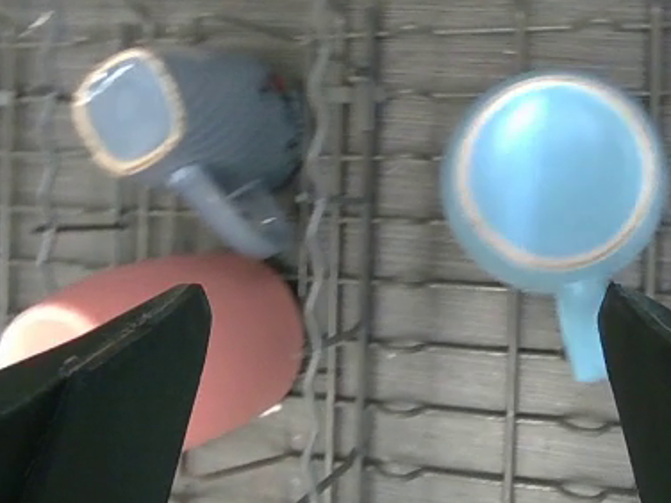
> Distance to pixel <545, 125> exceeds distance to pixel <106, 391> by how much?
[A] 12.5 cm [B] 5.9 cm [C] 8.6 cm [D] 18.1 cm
[C] 8.6 cm
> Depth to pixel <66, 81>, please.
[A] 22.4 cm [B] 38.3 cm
[B] 38.3 cm
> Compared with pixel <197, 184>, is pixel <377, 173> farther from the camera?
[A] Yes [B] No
[A] Yes
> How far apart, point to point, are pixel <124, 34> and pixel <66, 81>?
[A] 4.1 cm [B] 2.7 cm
[A] 4.1 cm
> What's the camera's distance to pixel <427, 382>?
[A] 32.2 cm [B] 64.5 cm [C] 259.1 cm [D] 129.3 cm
[A] 32.2 cm
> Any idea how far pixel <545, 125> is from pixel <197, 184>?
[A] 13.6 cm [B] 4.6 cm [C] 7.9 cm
[A] 13.6 cm
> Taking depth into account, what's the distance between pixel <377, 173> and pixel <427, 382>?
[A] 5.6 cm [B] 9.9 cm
[B] 9.9 cm
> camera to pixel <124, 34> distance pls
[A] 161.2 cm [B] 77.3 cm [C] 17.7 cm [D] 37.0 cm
[D] 37.0 cm
